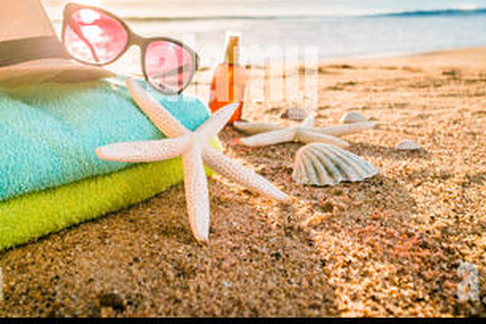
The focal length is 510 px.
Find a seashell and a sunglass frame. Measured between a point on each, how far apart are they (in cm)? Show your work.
Seashell: pixel (329, 165), depth ≈ 49.6 cm
Sunglass frame: pixel (129, 45), depth ≈ 49.1 cm
Offset across the image ≈ 22.4 cm
Depth offset = 49.6 - 49.1 = 0.5 cm
Total distance = √(offset across the image² + depth offset²) = √(22.4² + 0.5²) = 22.4 cm
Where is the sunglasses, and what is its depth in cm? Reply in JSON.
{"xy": [118, 38], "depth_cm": 49.0}
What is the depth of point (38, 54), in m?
0.435
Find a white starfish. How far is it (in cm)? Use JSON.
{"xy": [189, 154], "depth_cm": 40.9}
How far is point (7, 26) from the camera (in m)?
0.437
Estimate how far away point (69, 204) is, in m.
0.390
